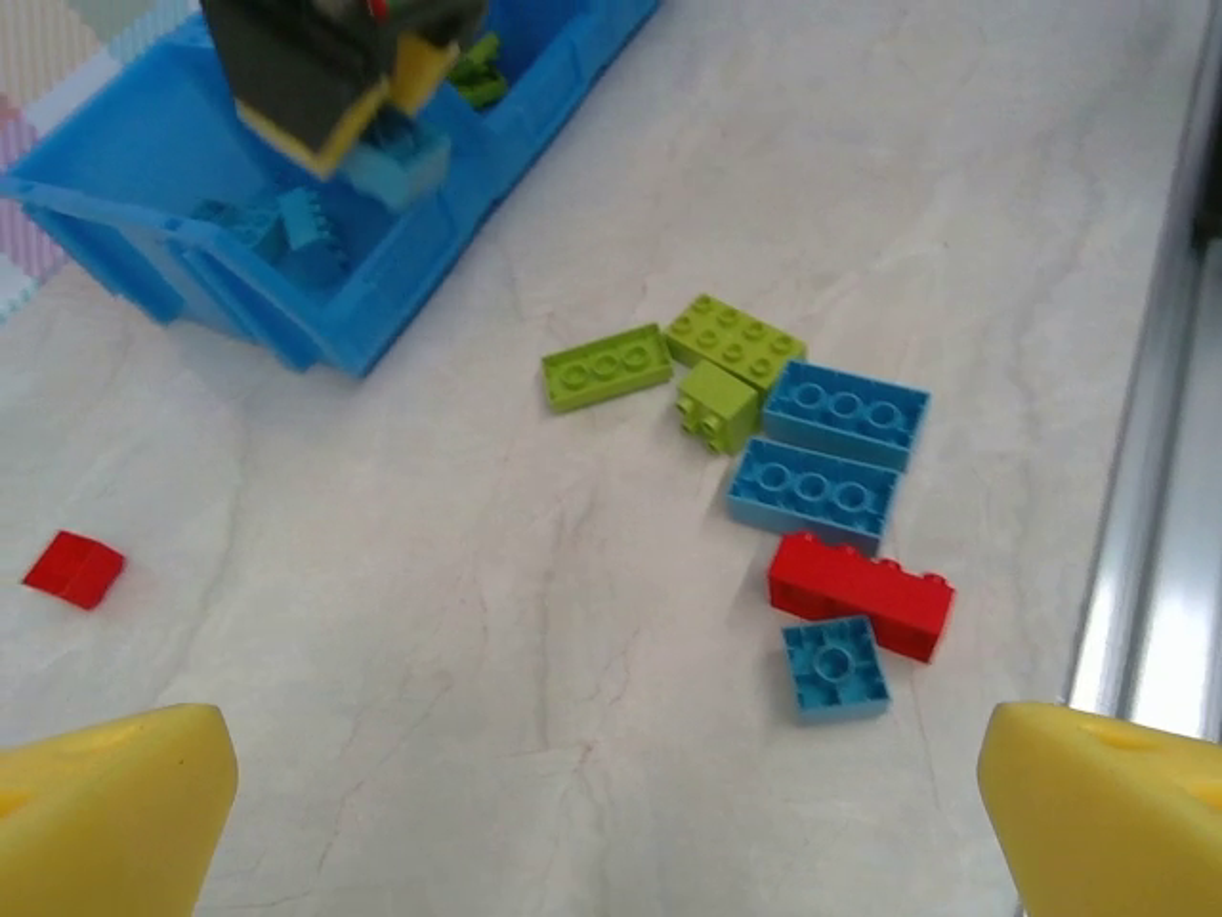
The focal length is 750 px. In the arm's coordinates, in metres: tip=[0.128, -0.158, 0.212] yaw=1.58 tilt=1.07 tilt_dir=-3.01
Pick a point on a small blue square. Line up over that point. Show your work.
Small blue square: pixel (833, 654)
Going straight down, the gripper lands at: (737, 888)
Gap right in the image ≈ 0.044 m
Gap up in the image ≈ 0.073 m
Image right, in the arm's axes = (cos(yaw), sin(yaw)) = (cos(1.58), sin(1.58)) = (-0.009, 1.000)
Image up, in the arm's axes = (-sin(yaw), cos(yaw)) = (-1.000, -0.009)
Move = gap right × image right + gap up × image up = 0.044 × (-0.009, 1.000) + 0.073 × (-1.000, -0.009) = (-0.073, 0.043) m
Target = tip + move = (0.128, -0.158) + (-0.073, 0.043) = (0.055, -0.115) m
Distance to move = √((-0.073)² + 0.043²) = 0.085 m
Already lined up (within 0.02 m)? 0.085 ≥ 0.02, so no
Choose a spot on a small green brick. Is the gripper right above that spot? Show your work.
Small green brick: pixel (600, 371)
Going straight down, the gripper lands at: (737, 888)
Gap right in the image ≈ -0.043 m
Gap up in the image ≈ 0.228 m
Image right, in the arm's axes = (cos(yaw), sin(yaw)) = (cos(1.58), sin(1.58)) = (-0.009, 1.000)
Image up, in the arm's axes = (-sin(yaw), cos(yaw)) = (-1.000, -0.009)
Move = gap right × image right + gap up × image up = -0.043 × (-0.009, 1.000) + 0.228 × (-1.000, -0.009) = (-0.228, -0.045) m
Target = tip + move = (0.128, -0.158) + (-0.228, -0.045) = (-0.100, -0.203) m
Distance to move = √((-0.228)² + (-0.045)²) = 0.232 m
Lined up (within 0.02 m)? 0.232 ≥ 0.02, so no
